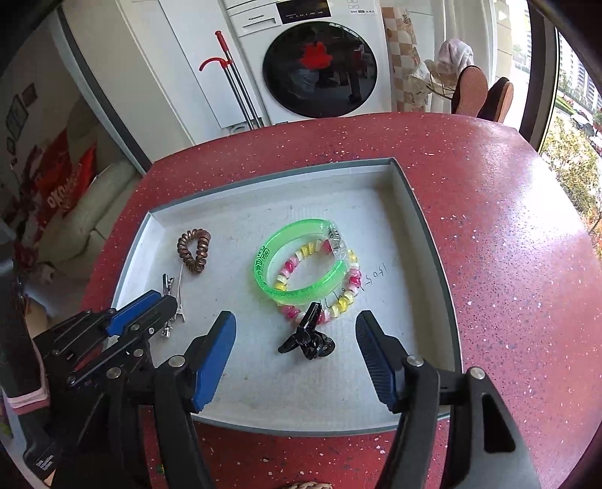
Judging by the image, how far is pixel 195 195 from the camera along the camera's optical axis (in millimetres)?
239

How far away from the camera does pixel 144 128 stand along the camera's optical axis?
0.708m

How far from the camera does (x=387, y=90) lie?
814mm

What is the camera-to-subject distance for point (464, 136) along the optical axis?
237 millimetres

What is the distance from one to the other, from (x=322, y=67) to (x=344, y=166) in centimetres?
90.0

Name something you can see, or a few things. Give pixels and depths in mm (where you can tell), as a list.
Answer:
- grey tray (433,241): 137 mm
- red worktop (508,226)
- pink-yellow bead bracelet (342,300)
- green bangle (297,263)

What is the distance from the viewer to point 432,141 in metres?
0.244

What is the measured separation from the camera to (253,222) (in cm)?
23.0

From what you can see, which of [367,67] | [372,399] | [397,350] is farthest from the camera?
[367,67]

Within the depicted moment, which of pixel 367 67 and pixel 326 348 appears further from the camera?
pixel 367 67

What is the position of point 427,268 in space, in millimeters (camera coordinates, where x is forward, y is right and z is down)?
(144, 94, 8)

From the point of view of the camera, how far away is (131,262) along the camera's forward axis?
21.8cm

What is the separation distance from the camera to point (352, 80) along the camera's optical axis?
77.7 centimetres

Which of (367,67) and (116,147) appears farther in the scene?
(116,147)

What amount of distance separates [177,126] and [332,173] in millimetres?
844

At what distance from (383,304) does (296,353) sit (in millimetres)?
72

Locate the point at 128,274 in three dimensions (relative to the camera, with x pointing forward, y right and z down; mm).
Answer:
(210, -186, 19)

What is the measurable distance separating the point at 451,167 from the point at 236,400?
12.67 inches
